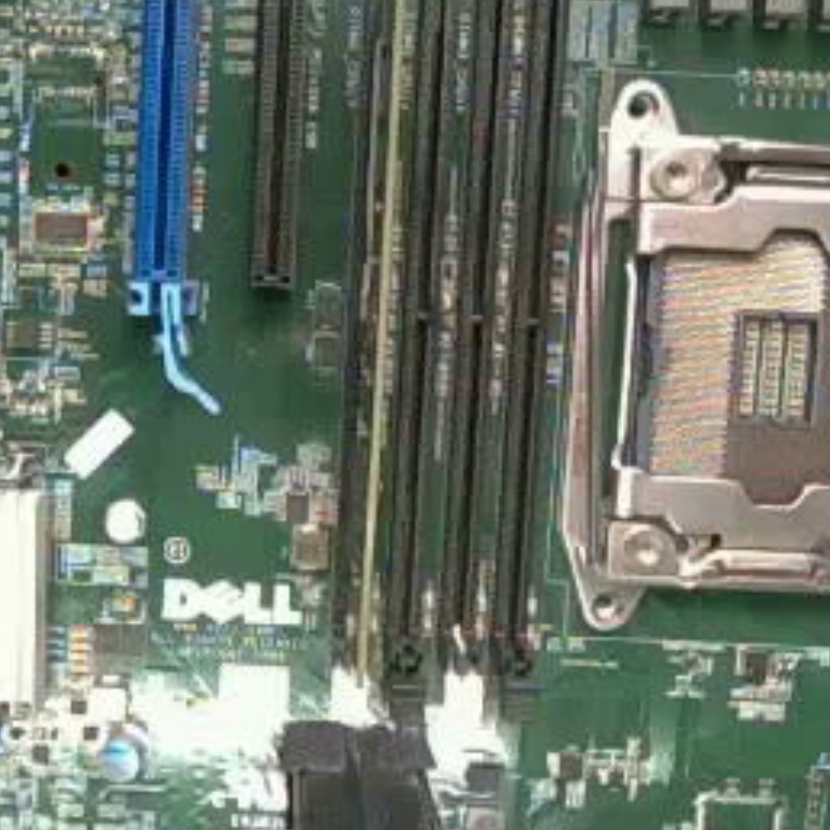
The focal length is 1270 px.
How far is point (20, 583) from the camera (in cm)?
24.0
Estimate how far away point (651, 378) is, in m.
0.238
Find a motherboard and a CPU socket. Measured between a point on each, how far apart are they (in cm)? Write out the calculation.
Motherboard: at (406, 255), depth ~ 23.7 cm
CPU socket: at (773, 349), depth ~ 23.8 cm
Gap in the image plane ~ 7.1 cm
Depth gap = 23.8 - 23.7 = 0.1 cm
Straight-line distance = sqrt(gap in the image plane**2 + depth gap**2) = sqrt(7.1**2 + 0.1**2) = 7.1 cm
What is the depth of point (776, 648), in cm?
24.3
